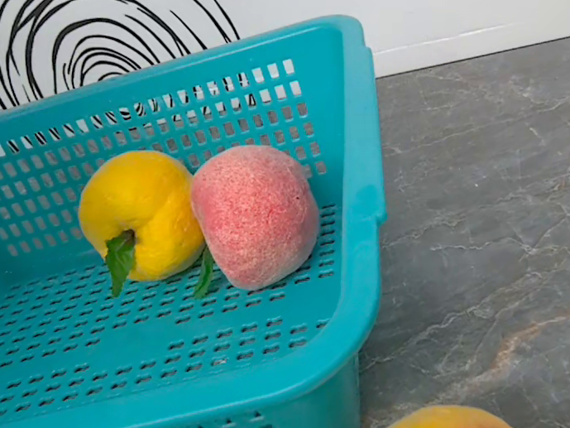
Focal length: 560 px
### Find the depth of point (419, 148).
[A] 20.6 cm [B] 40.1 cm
B

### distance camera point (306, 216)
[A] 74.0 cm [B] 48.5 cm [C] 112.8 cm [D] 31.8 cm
D

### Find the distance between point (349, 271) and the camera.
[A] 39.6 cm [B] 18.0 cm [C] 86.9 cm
B

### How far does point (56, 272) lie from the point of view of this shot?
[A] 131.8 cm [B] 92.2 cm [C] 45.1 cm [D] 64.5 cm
C

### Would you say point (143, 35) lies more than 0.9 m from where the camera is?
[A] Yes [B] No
B

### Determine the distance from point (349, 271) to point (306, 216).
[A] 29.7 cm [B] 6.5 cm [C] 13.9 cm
C

